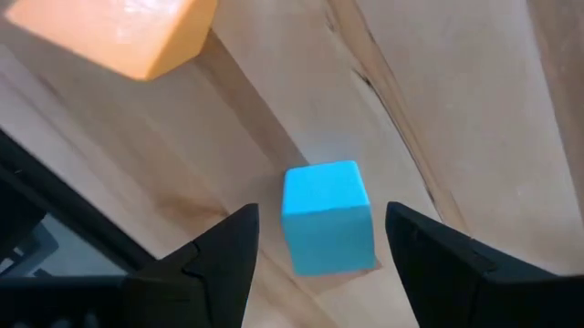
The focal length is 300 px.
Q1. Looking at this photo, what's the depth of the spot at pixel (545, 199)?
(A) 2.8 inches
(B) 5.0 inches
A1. B

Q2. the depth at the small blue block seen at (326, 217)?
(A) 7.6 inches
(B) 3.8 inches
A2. B

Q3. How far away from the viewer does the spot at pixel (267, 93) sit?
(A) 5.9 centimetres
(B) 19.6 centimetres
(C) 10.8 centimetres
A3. C

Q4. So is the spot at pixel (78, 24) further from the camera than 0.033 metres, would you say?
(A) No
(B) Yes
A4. B

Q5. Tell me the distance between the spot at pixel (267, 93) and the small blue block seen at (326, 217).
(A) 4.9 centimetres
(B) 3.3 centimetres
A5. A

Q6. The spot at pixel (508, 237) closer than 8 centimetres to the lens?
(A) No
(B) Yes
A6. A

